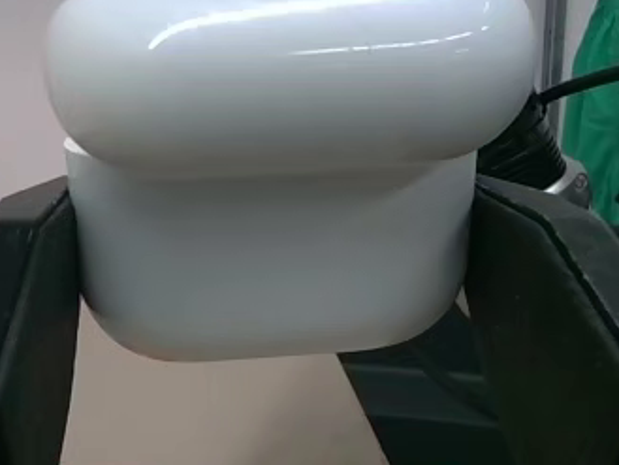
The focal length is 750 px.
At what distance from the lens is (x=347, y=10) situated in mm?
72

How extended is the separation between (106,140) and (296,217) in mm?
25

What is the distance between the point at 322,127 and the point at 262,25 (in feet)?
0.039

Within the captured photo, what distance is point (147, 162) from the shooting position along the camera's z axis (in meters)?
0.076

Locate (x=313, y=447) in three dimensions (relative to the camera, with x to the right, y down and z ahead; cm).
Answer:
(0.0, 10.9, 39.3)

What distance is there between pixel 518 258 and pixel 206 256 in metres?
0.035

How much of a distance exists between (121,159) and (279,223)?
0.069ft

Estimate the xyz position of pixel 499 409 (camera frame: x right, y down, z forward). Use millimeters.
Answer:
(21, 20, 91)

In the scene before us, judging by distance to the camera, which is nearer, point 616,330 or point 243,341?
point 616,330

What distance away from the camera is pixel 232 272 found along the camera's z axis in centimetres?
8.9

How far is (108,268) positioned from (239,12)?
0.036 m

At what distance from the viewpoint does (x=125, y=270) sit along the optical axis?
0.088 metres

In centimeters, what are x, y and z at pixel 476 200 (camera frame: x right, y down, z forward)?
(2.1, -0.4, 9.8)

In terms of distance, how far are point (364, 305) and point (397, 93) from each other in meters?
0.030

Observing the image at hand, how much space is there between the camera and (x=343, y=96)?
2.86 inches

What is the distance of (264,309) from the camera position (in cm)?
9.2

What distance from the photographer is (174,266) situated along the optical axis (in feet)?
0.289

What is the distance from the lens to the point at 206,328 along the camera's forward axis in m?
0.093

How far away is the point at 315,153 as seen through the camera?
7.7cm
